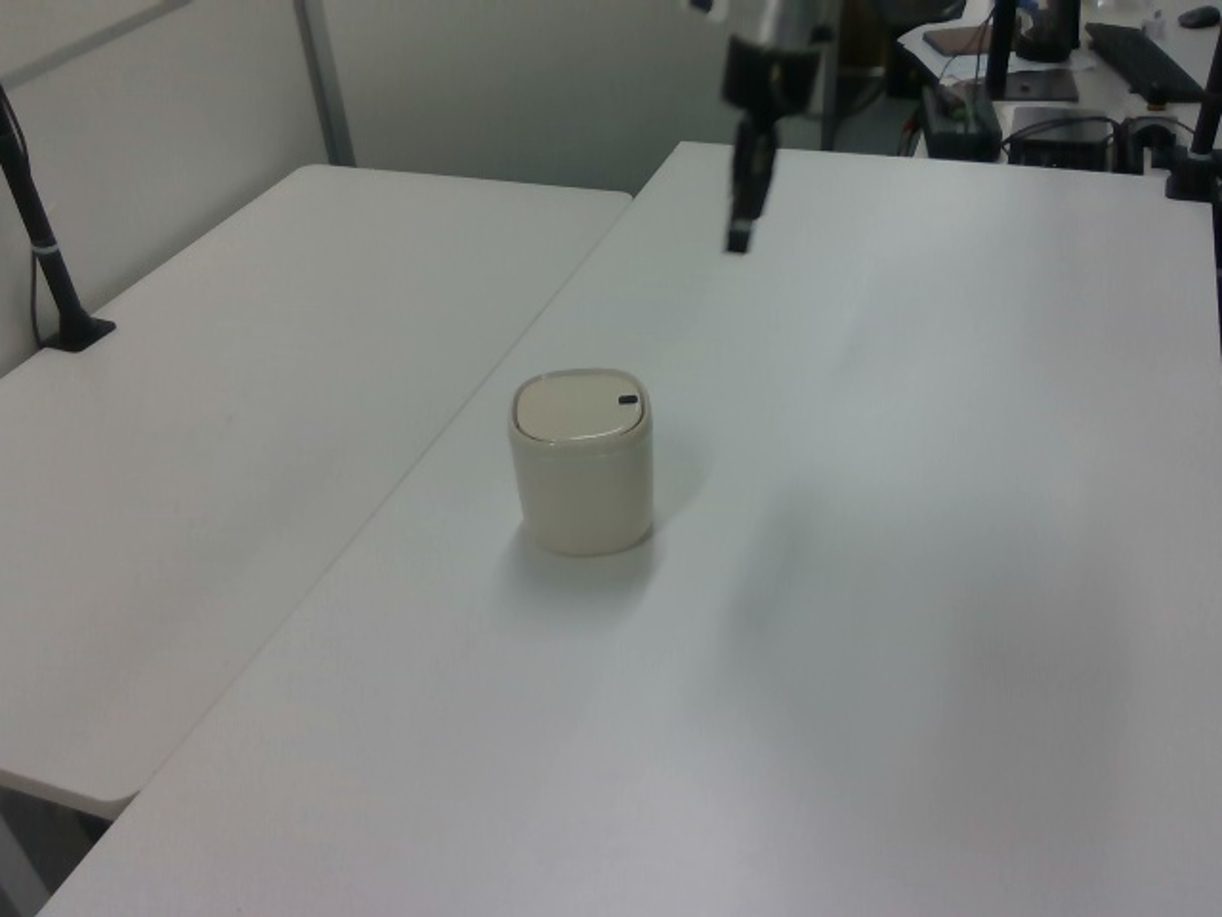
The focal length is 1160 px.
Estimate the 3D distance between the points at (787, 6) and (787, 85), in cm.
6.2
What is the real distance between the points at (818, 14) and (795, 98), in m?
0.067
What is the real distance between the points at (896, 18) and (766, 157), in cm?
17.4
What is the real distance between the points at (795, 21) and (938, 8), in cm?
13.0
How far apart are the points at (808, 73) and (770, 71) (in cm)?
3.2
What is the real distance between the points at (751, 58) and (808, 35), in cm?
4.7
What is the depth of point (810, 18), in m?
0.875
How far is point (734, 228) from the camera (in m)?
0.994
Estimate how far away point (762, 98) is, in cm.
91.6
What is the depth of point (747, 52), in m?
0.909
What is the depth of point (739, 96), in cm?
92.4
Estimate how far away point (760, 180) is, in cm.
93.2
